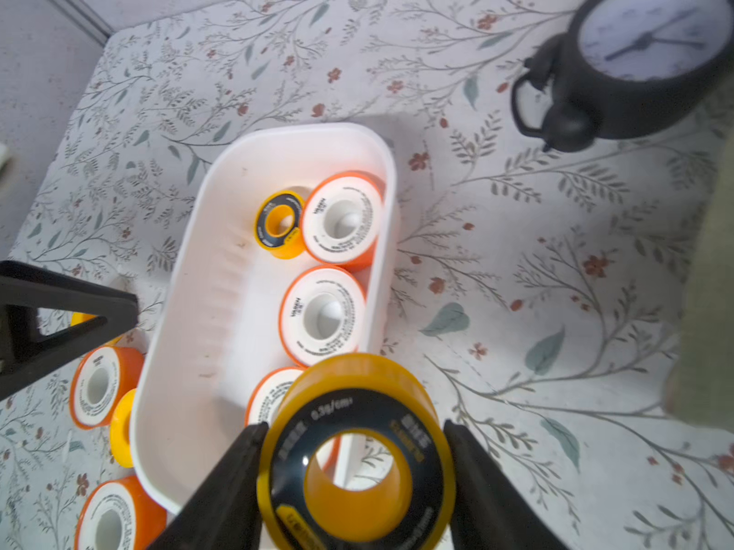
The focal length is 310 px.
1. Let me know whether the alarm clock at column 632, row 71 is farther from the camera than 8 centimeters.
yes
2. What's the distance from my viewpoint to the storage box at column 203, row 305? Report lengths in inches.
roughly 10 inches
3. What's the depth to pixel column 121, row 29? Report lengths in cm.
roughly 55 centimeters
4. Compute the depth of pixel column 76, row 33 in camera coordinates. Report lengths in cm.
roughly 54 centimeters
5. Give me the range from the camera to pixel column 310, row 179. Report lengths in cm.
roughly 27 centimeters
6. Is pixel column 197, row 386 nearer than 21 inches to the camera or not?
yes
